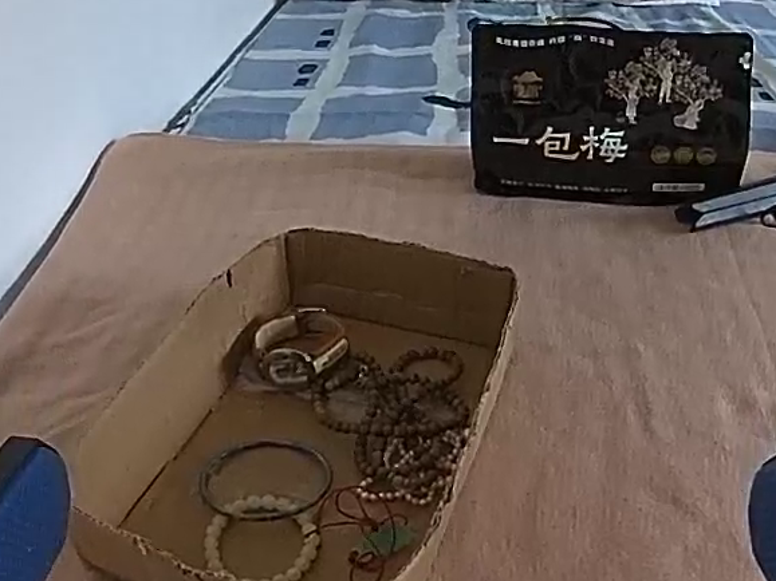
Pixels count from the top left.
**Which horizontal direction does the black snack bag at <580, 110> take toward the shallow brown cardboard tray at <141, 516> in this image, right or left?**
Left

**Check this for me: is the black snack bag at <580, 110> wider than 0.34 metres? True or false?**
False

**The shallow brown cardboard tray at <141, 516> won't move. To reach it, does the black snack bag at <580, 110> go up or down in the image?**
Down

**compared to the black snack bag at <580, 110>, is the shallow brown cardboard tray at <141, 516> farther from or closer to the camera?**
Closer

